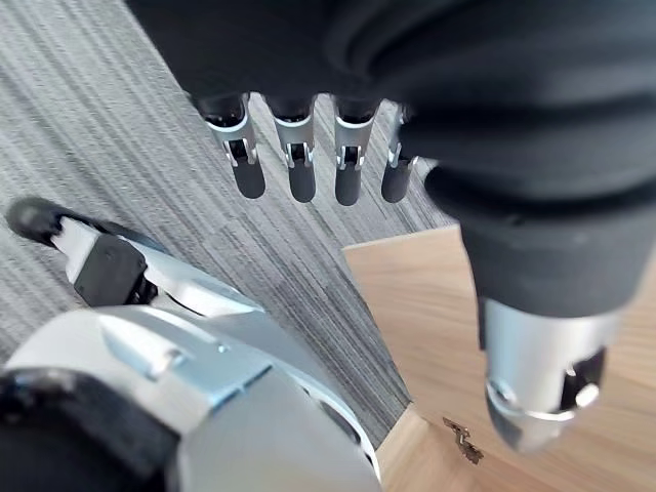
[request] Pick the nearer of the spot at column 632, row 450 and the spot at column 108, row 323.
[reply] The spot at column 108, row 323.
[request] Okay, the spot at column 472, row 469 versus the spot at column 208, row 332: which one's closer to the camera?
[reply] The spot at column 208, row 332.
[request] How far away does the spot at column 397, row 379 sit from the point where this was shot (centimetres)?
[reply] 75.0 centimeters.
[request] Is it more than 30 centimeters from the camera to the spot at column 242, row 114? (Y/N)
[reply] N.
[request] For the log: distance between the spot at column 397, row 379 and the spot at column 208, row 332 (centimetres)?
[reply] 71.9 centimeters.
[request] Is distance camera to the spot at column 227, row 82 smaller than 3 centimeters? (Y/N)
[reply] N.
